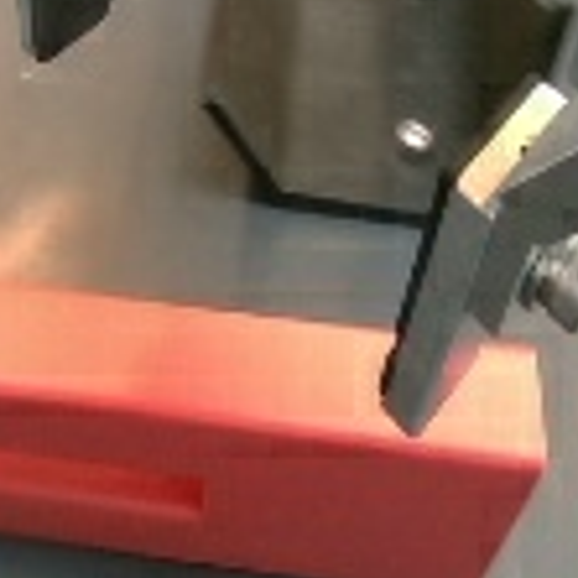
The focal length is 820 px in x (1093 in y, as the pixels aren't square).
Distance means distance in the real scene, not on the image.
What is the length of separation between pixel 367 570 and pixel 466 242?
0.419 feet

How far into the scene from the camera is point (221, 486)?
0.660 feet

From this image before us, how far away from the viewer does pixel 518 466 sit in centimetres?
18.7

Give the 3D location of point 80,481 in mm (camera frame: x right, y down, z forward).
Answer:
(-56, 39, 213)

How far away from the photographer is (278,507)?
20.5 cm

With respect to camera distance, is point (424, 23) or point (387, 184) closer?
point (387, 184)

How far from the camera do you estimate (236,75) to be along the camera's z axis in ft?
0.93

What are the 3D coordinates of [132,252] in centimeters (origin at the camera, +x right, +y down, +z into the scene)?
(-5.5, -1.0, 28.3)

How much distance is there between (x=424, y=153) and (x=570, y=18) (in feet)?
0.23

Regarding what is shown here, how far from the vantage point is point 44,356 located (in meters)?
0.18

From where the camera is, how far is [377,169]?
301mm

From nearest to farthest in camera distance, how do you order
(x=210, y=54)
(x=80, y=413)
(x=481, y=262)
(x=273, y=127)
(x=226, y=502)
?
(x=481, y=262)
(x=80, y=413)
(x=226, y=502)
(x=210, y=54)
(x=273, y=127)

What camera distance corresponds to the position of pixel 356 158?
0.996ft

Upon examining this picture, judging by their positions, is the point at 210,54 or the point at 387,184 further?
the point at 387,184

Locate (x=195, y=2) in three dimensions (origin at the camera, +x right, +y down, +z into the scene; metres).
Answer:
(-0.040, -0.091, 0.347)

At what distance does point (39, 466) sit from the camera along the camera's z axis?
21.2cm

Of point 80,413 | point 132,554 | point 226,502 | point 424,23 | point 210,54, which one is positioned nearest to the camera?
point 80,413

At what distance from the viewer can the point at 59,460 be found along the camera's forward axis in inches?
8.40

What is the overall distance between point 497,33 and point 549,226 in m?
0.21

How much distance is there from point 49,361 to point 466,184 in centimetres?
11.0

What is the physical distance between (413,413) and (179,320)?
0.248 ft

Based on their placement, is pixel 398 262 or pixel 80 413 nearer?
pixel 80 413

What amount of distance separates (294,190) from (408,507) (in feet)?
0.38
